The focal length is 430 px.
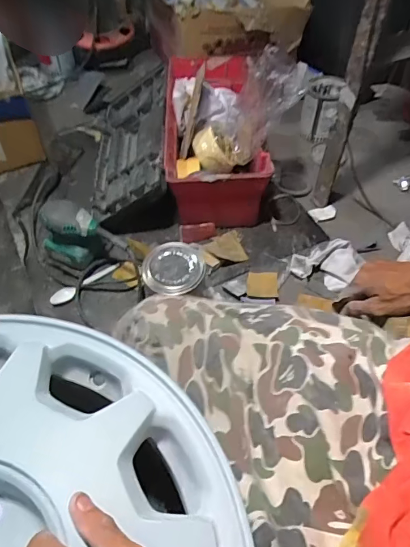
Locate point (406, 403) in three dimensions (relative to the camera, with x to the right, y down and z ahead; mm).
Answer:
(177, 114, 373)

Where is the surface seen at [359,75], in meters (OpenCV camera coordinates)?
(0.256, -0.327, 0.703)

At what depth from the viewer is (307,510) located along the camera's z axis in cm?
37.3

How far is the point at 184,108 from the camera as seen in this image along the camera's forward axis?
97.4cm

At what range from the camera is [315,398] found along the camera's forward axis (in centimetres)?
39.2

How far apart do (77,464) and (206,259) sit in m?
0.564

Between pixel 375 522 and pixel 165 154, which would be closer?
pixel 375 522

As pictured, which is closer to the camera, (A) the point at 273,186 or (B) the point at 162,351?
(B) the point at 162,351

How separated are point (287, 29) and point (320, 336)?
0.985 meters

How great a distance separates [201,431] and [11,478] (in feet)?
0.493

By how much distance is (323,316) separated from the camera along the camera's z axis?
48.7 cm

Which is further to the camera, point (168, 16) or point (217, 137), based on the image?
point (168, 16)

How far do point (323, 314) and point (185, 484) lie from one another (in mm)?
237

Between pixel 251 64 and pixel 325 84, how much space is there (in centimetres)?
19.7

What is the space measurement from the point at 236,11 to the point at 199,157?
0.419 metres

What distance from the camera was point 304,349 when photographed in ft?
1.371

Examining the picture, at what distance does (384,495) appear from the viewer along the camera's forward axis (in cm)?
34.1

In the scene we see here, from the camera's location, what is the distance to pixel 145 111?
1.003 meters

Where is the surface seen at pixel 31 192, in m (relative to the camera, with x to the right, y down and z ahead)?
(-0.411, -0.191, 1.006)

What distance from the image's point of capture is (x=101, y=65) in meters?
1.289

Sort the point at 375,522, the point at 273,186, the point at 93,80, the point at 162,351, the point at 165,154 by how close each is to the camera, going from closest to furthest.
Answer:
the point at 375,522 < the point at 162,351 < the point at 165,154 < the point at 273,186 < the point at 93,80

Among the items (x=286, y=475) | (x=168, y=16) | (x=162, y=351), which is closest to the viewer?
(x=286, y=475)

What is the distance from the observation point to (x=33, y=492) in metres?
0.322
